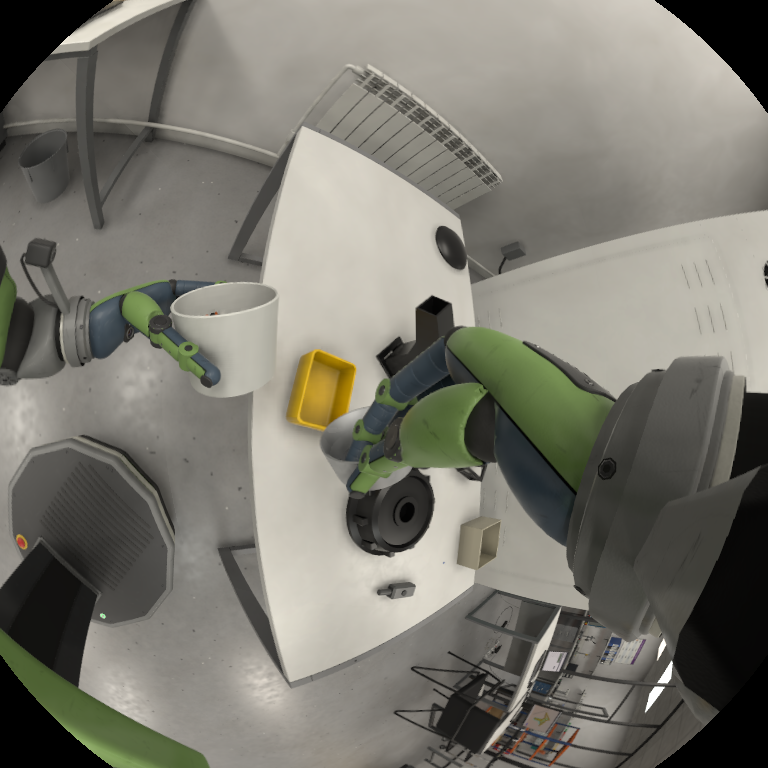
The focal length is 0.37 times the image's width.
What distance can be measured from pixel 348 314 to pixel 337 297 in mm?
37

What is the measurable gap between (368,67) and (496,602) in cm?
416.7

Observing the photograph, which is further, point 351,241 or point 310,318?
point 351,241

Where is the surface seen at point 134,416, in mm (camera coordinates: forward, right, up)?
(740, -904, -118)

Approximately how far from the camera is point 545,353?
0.080 meters

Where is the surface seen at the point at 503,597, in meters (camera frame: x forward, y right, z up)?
(2.379, 1.361, -2.432)

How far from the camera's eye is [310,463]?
42.4 centimetres

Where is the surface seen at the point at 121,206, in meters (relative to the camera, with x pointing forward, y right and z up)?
(0.663, -1.133, 0.766)

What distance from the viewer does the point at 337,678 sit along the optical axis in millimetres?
1043

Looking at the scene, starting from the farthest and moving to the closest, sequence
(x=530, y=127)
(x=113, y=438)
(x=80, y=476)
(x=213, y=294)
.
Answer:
1. (x=530, y=127)
2. (x=113, y=438)
3. (x=80, y=476)
4. (x=213, y=294)

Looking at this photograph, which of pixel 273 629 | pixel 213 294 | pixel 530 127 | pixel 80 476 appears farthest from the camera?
pixel 530 127

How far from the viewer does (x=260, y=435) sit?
0.377 meters

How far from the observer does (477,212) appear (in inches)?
63.73

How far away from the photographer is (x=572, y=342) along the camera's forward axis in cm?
65.6

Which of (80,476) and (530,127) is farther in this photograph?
(530,127)

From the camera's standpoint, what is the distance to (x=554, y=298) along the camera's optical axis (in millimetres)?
698

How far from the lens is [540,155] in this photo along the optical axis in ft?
3.350

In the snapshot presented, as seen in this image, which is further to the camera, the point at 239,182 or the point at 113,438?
the point at 239,182

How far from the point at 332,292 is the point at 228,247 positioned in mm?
919

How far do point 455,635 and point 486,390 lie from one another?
290.0cm

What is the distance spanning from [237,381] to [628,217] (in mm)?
2517

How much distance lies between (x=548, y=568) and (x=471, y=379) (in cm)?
88.8

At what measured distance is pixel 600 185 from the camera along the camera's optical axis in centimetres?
109.0
